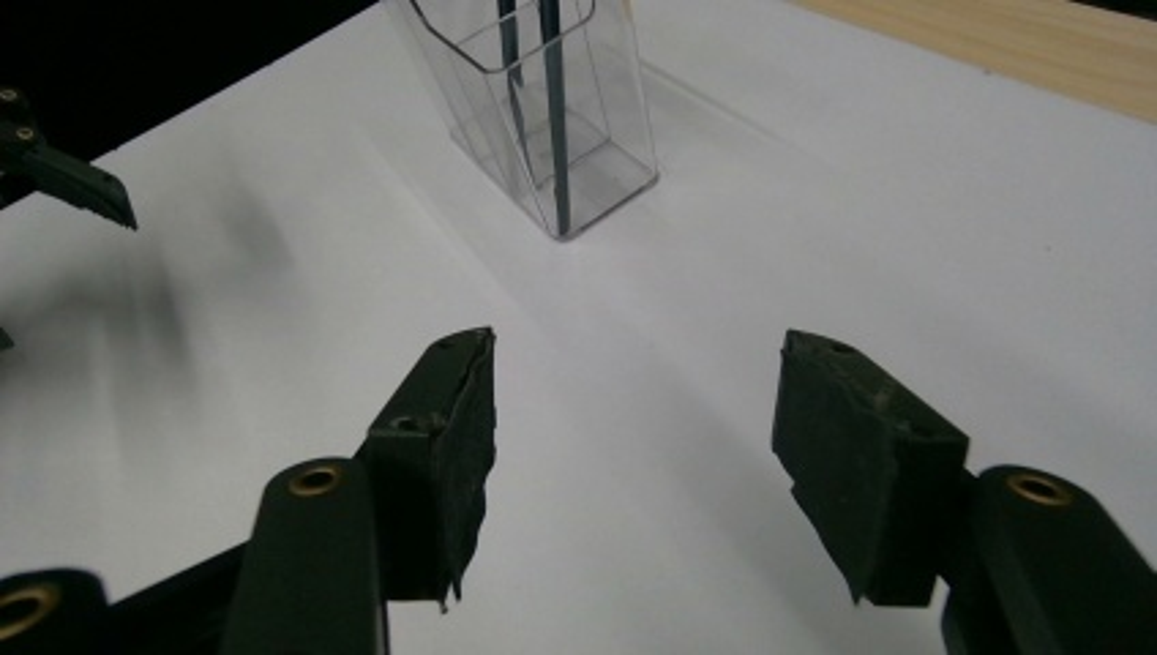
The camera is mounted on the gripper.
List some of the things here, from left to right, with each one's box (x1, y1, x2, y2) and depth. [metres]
clear plastic container: [385, 0, 658, 240], 0.217 m
dark pen: [540, 0, 570, 237], 0.239 m

